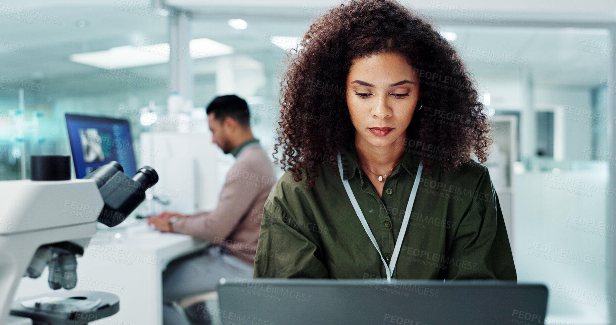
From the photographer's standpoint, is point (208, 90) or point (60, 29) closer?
point (60, 29)

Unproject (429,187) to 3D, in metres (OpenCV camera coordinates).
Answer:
(0.33, 0.07, 1.16)

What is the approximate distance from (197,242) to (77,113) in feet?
2.82

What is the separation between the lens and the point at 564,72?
312 centimetres

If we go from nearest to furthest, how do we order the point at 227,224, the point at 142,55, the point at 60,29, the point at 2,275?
the point at 2,275, the point at 227,224, the point at 60,29, the point at 142,55

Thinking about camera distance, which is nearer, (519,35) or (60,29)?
(60,29)

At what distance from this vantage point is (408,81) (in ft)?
3.45

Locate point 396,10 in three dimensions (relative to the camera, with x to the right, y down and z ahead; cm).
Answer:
(24, -41, 115)

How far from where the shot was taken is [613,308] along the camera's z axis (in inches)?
118

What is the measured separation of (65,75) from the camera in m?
2.53

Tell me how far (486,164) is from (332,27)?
2.23 m

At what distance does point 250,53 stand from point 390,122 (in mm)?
2431

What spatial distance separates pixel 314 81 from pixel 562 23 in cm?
261

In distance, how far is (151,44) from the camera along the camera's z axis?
3.03 m

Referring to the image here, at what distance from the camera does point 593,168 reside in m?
3.04

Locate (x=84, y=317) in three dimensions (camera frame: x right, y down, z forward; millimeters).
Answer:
(-416, 287, 785)

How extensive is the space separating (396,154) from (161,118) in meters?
1.89

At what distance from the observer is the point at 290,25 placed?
307 cm

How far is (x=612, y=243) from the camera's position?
3.00m

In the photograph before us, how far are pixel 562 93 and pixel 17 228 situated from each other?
3451mm

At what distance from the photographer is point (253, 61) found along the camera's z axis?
328 cm

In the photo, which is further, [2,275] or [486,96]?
[486,96]

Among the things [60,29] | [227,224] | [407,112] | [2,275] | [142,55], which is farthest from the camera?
[142,55]
